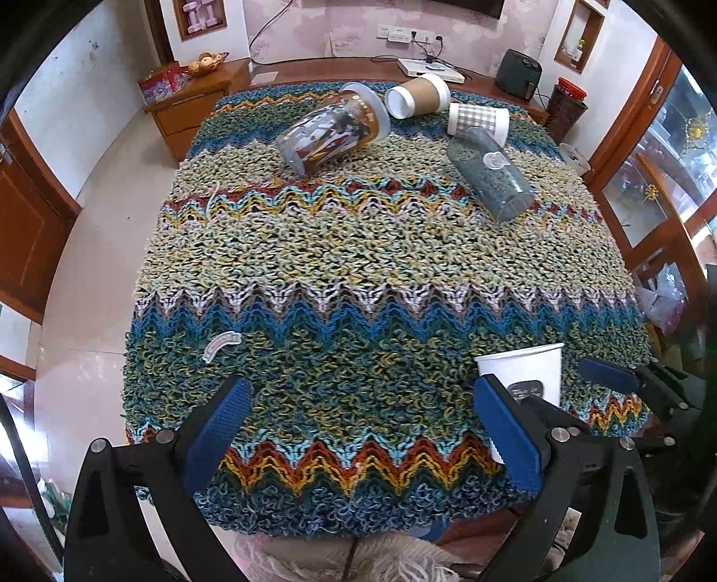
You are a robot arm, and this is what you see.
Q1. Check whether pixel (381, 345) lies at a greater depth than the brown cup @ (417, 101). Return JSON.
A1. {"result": false}

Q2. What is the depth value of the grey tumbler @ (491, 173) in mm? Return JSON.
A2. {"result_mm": 245}

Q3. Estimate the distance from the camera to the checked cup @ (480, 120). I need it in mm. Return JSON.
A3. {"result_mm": 295}

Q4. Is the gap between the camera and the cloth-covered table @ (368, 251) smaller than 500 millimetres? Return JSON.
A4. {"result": true}

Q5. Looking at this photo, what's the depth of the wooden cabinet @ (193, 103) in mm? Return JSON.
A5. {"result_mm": 868}

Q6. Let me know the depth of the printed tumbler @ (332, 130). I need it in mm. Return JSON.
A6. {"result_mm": 252}

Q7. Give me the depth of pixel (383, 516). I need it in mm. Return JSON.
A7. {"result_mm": 166}

